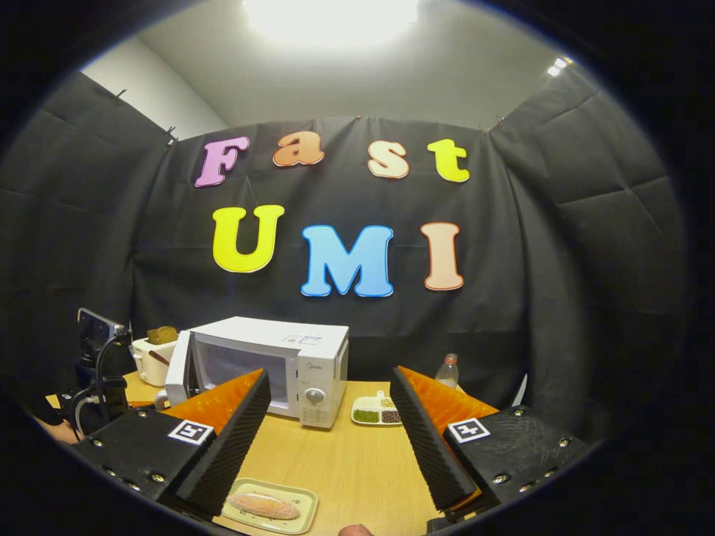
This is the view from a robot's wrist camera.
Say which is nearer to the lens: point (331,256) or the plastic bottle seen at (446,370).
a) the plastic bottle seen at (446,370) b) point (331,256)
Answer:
a
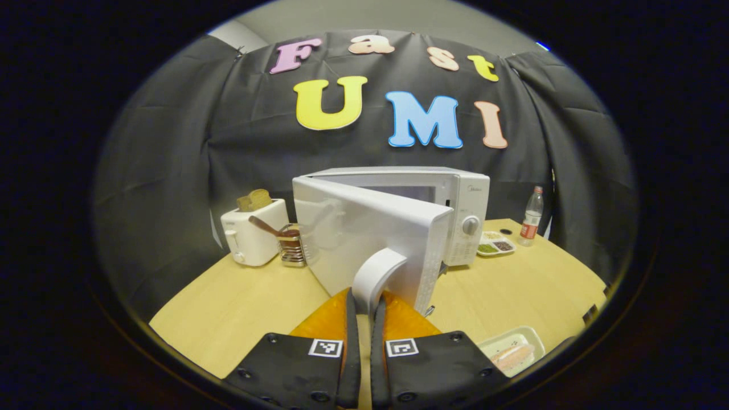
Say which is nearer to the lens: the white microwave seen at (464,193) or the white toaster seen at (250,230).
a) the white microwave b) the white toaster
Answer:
a
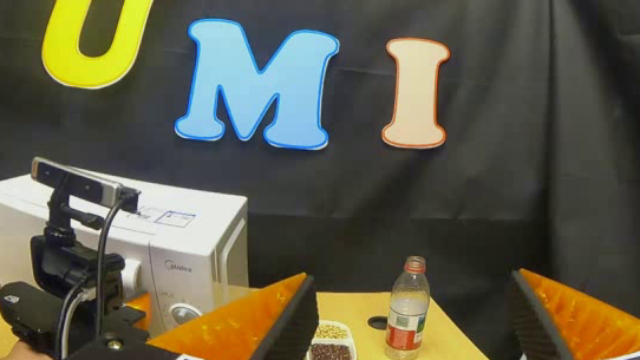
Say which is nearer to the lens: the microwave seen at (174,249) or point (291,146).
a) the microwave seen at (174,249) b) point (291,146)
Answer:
a
